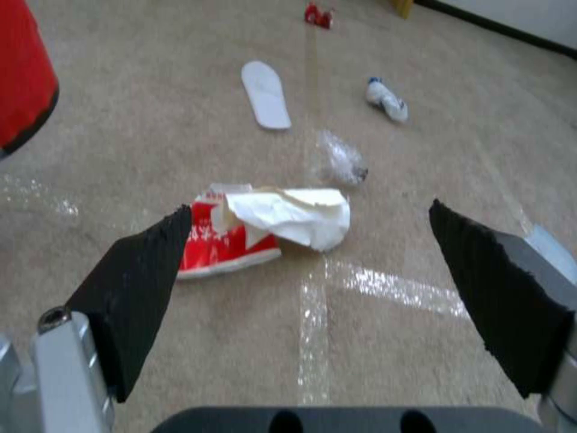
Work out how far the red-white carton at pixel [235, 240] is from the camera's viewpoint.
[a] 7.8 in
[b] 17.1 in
[b] 17.1 in

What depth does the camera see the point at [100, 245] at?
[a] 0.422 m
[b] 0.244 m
[a] 0.422 m

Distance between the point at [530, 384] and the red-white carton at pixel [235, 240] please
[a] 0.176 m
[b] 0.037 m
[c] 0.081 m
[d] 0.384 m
[d] 0.384 m

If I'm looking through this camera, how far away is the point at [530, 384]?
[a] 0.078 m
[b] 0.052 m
[a] 0.078 m

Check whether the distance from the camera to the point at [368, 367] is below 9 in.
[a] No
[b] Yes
[a] No

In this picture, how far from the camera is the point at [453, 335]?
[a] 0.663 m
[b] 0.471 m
[b] 0.471 m

